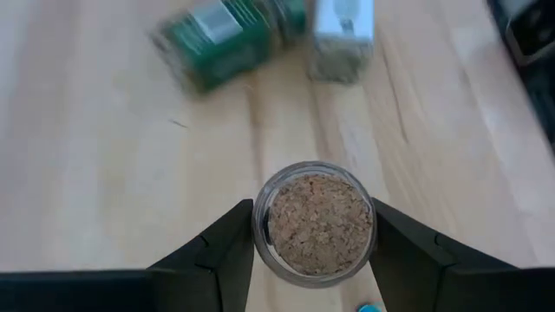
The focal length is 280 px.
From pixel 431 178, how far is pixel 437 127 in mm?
43

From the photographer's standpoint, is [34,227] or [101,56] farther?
[101,56]

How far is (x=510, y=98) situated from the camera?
0.231 m

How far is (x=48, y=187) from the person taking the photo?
0.638 ft

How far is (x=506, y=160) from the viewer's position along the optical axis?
0.700 feet

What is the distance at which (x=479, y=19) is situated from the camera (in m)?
0.258

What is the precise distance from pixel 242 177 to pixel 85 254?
0.113 m

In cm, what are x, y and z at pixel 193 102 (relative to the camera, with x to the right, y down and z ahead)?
(-6.7, -4.4, 21.9)

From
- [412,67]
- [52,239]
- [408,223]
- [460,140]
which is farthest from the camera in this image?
[412,67]

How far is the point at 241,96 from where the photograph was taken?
0.222m

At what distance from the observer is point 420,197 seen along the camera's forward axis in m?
0.202

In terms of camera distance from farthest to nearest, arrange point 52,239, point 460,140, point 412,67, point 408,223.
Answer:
point 412,67
point 460,140
point 52,239
point 408,223

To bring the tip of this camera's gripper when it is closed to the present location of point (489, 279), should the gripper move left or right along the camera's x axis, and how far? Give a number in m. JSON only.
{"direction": "right", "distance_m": 0.025}

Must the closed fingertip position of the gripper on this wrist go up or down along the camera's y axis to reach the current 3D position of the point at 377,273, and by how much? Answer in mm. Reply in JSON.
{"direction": "down", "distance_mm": 18}

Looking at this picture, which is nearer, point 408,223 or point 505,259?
point 408,223

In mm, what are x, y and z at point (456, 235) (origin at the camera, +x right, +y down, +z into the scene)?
(123, 53, 194)

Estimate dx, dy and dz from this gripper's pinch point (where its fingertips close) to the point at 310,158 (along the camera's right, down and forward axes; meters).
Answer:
(0.013, -0.019, 0.098)

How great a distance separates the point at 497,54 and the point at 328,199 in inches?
10.25

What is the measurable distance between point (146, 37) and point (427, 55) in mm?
243

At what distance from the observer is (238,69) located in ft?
0.691

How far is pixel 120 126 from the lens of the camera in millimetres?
211

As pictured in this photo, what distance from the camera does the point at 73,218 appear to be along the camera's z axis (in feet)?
0.617

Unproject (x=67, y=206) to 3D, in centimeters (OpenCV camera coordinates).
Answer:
(-14.6, 3.3, 19.1)

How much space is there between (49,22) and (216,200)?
217 mm

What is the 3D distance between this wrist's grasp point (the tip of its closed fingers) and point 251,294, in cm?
9.9

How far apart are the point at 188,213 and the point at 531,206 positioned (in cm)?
24.6
